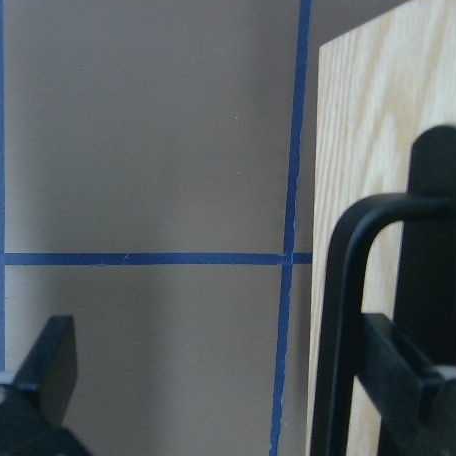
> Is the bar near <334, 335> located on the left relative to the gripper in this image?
Nope.
